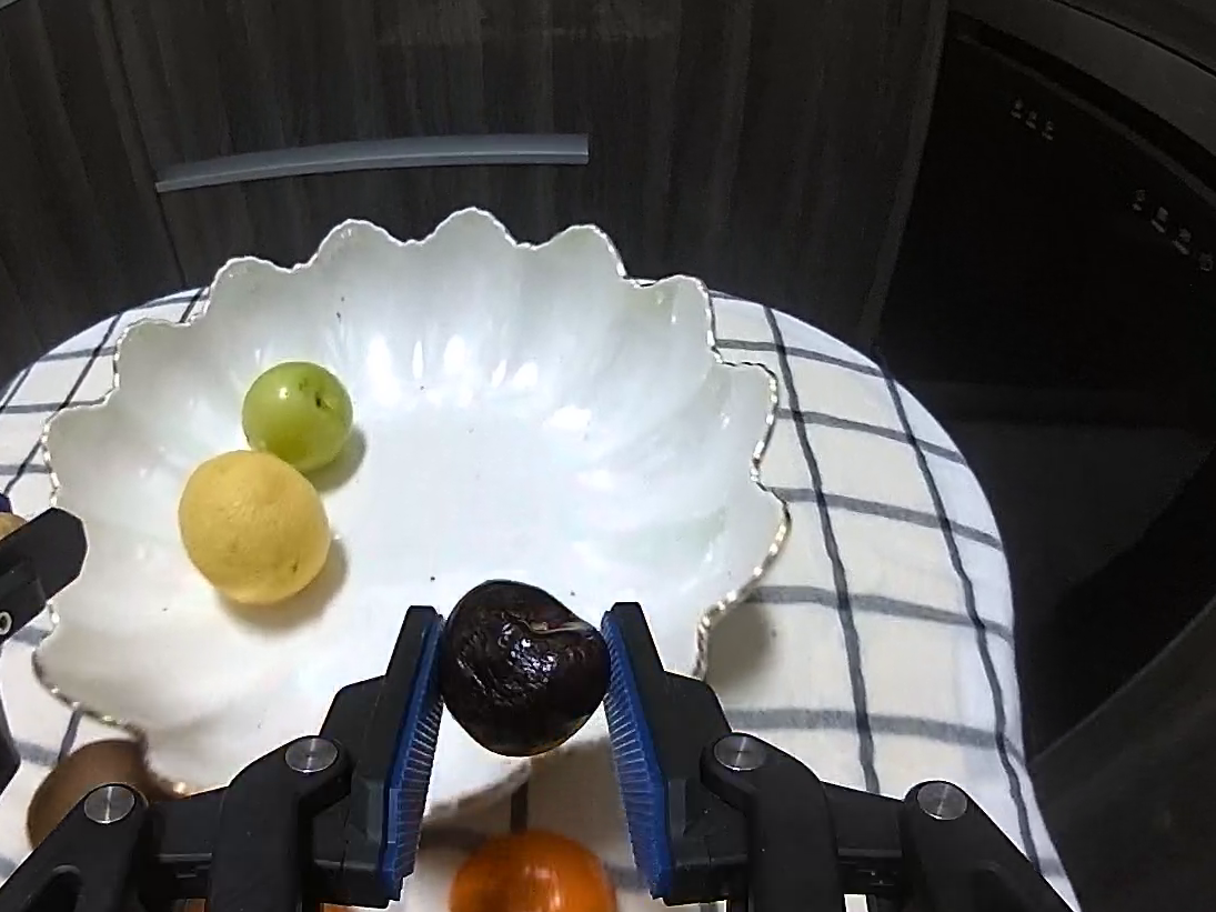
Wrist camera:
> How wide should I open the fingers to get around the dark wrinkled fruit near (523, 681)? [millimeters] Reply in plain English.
The width of the dark wrinkled fruit near (523, 681) is 29 mm.
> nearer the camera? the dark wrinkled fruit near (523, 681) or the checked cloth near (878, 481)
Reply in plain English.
Between the dark wrinkled fruit near (523, 681) and the checked cloth near (878, 481), the one closer to the camera is the dark wrinkled fruit.
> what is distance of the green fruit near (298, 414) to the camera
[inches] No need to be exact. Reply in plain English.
Seen from the camera, the green fruit near (298, 414) lies at a depth of 11 in.
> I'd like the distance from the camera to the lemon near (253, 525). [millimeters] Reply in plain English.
The lemon near (253, 525) has a depth from the camera of 219 mm.
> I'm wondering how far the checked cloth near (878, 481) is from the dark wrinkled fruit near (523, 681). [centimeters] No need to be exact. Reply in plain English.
The direct distance between the dark wrinkled fruit near (523, 681) and the checked cloth near (878, 481) works out to 25 cm.
